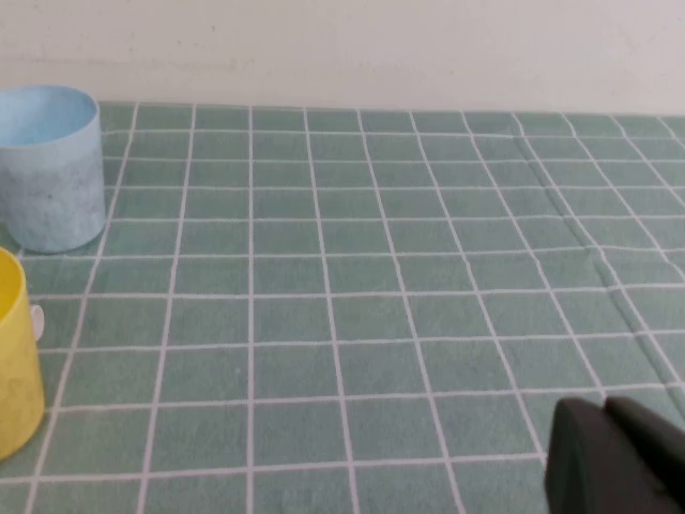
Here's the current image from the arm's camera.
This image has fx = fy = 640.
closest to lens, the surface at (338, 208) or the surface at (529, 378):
The surface at (529, 378)
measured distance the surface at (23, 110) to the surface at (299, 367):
0.25 meters
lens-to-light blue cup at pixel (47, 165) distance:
0.37 meters
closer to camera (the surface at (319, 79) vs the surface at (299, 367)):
The surface at (299, 367)
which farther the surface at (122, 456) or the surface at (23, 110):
The surface at (23, 110)
